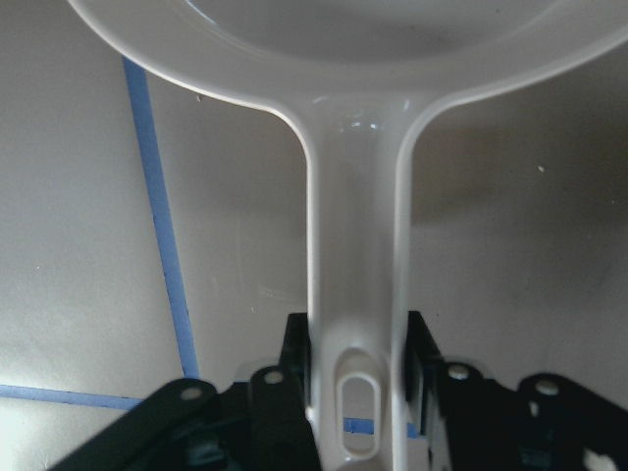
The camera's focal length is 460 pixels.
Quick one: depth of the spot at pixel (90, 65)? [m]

0.206 m.

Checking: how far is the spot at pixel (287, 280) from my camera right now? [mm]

228 mm.

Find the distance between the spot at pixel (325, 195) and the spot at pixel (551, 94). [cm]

10.3 cm.

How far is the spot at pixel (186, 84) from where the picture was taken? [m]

0.160 m.

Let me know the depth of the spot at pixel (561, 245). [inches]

7.9 in.

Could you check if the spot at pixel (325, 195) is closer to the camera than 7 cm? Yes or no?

No.

